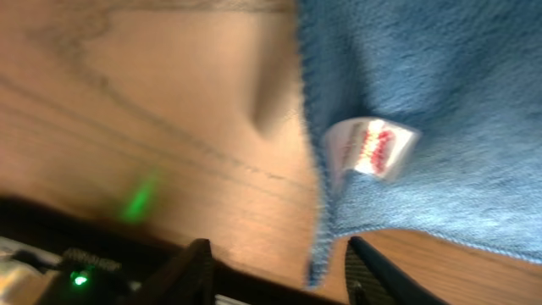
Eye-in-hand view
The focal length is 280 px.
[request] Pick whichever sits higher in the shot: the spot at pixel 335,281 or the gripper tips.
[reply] the gripper tips
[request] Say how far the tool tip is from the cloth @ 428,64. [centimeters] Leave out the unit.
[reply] 7.4
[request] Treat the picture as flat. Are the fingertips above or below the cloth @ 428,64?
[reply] below
